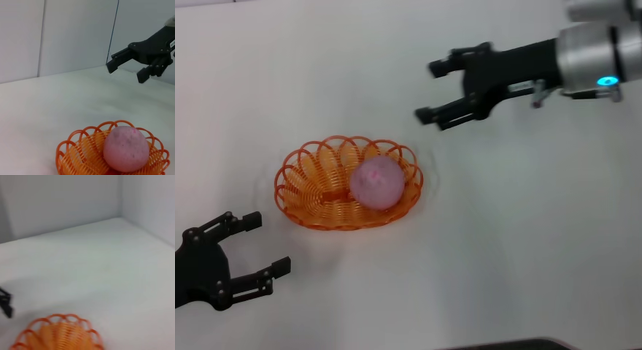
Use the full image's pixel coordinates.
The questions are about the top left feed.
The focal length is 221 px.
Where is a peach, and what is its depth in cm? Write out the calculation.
Position in the image: (126, 149)
Edges: (103, 149), (149, 149)
Span in pixels = 149 − 103 = 46 px
Actual span ≈ 6.2 cm
Distance = focal length × actual span / span in pixels = 221 × 6.2 / 46 = 29.8 cm
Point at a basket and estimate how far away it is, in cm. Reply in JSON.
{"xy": [71, 155], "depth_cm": 28.3}
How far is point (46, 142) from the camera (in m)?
0.346
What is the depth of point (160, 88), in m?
0.769
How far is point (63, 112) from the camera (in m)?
0.452
